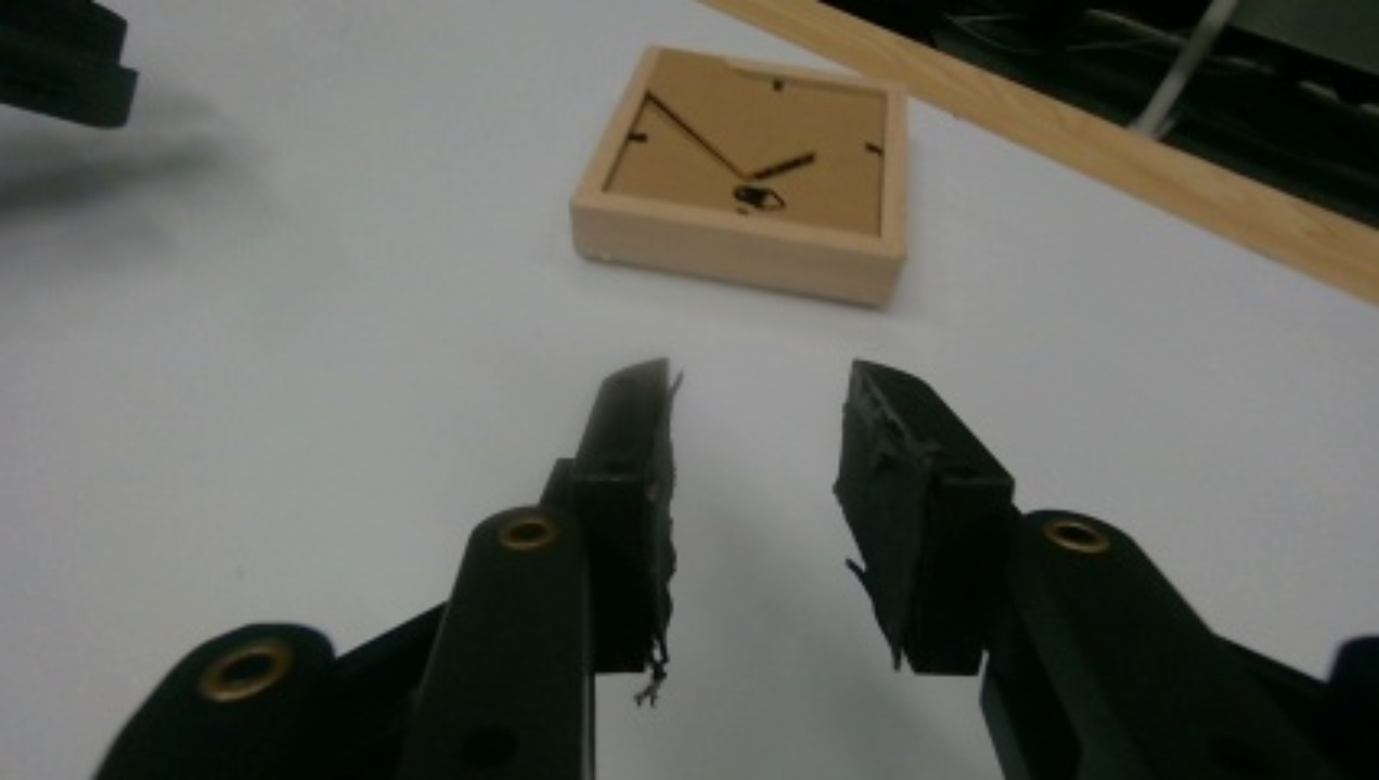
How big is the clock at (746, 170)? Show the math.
True size ≈ 11.8 cm
Endpoints: (598, 146), (903, 197)
Size in the image = sqrt((903 - 598)^2 + (197 - 146)^2) = 309 px
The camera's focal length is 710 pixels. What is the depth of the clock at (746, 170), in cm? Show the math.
Distance = focal length * true size / size in the image = 710 * 11.8 / 309 = 27.1 cm
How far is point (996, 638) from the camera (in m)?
0.074
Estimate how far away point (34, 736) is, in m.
0.169
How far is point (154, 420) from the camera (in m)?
0.224
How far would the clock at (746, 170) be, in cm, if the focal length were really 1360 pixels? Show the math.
Distance = focal length * true size / size in the image = 1360 * 11.8 / 309 = 51.9 cm
